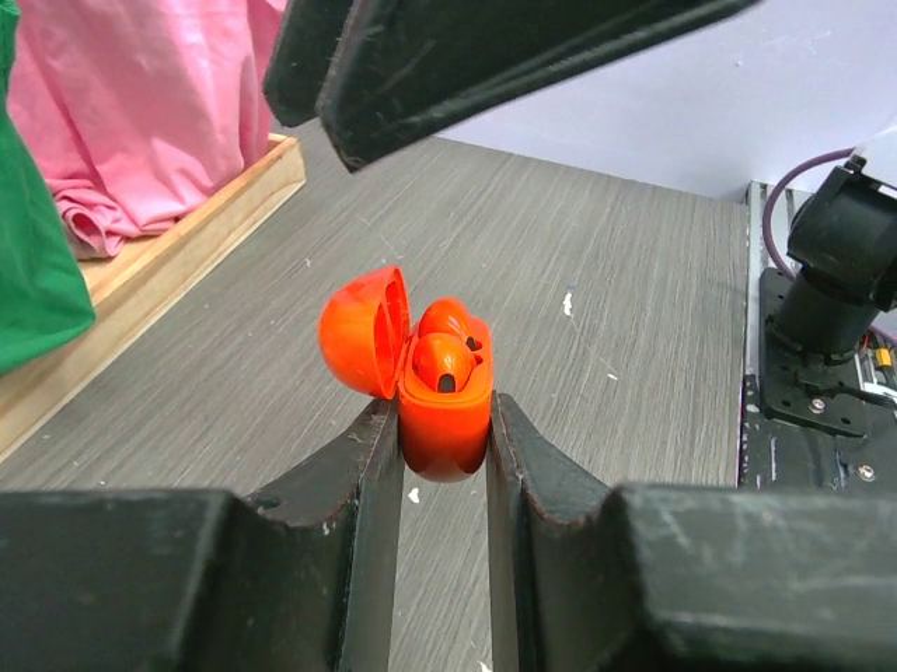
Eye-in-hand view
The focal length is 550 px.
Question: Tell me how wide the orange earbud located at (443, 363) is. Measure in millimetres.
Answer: 13 millimetres

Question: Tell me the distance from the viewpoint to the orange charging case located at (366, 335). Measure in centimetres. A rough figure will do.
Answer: 11 centimetres

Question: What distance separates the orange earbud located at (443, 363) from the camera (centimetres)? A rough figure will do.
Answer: 12 centimetres

